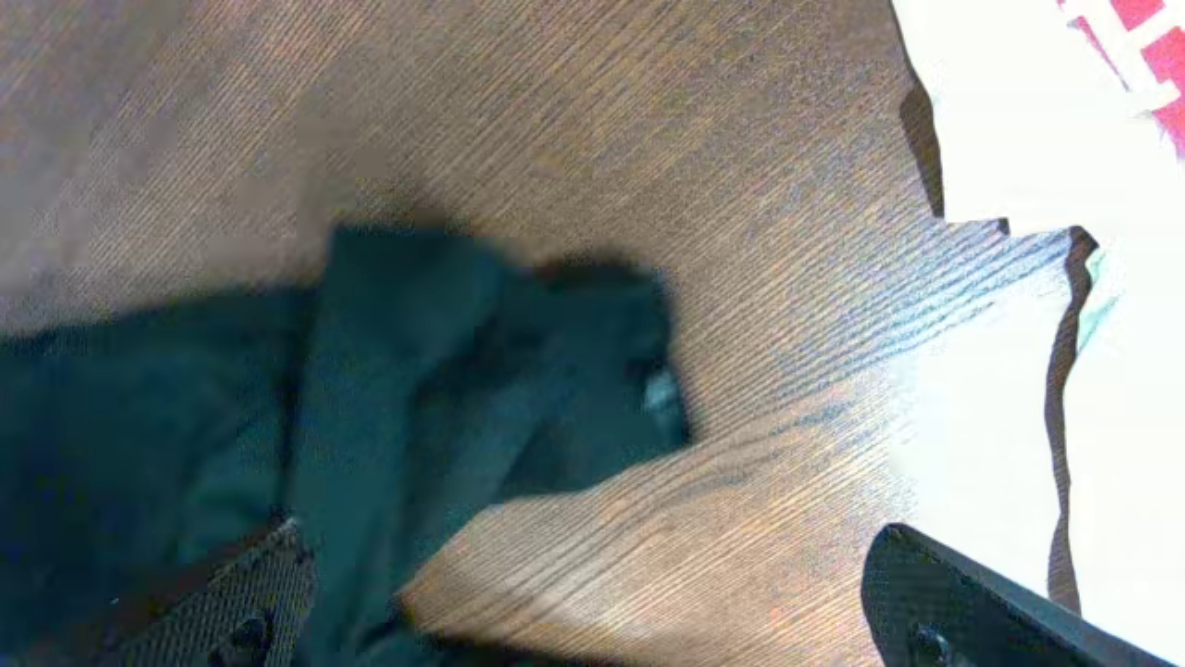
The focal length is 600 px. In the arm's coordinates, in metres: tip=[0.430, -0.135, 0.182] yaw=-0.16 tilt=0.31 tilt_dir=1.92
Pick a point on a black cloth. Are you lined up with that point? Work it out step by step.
Black cloth: at (417, 391)
Spot straight below the gripper: (652, 344)
Gap right in the picture ≈ -0.117 m
Gap up in the picture ≈ -0.028 m
Picture right, in the arm's axes = (cos(yaw), sin(yaw)) = (cos(-0.16), sin(-0.16)) = (0.987, -0.159)
Picture up, in the arm's axes = (-sin(yaw), cos(yaw)) = (0.159, 0.987)
Move = gap right × picture right + gap up × picture up = -0.117 × (0.987, -0.159) + (-0.028) × (0.159, 0.987) = (-0.120, -0.009) m
New position = tip + move = (0.430, -0.135) + (-0.120, -0.009) = (0.310, -0.144) m
Distance to move = √((-0.120)² + (-0.009)²) = 0.120 m
Lined up (within 0.02 m)? 0.120 ≥ 0.02, so no
